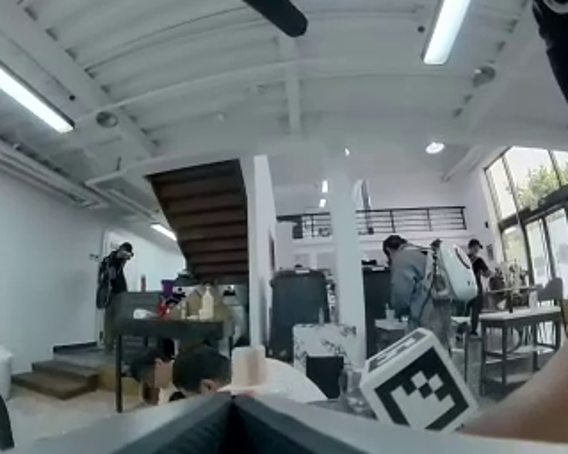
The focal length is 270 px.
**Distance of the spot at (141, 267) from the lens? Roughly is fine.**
4.6 m

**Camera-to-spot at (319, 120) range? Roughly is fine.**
2.7 m

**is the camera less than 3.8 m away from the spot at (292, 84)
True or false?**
true

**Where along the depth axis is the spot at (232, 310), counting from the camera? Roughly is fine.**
2.7 m

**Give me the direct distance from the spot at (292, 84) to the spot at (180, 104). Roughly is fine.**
1.1 m

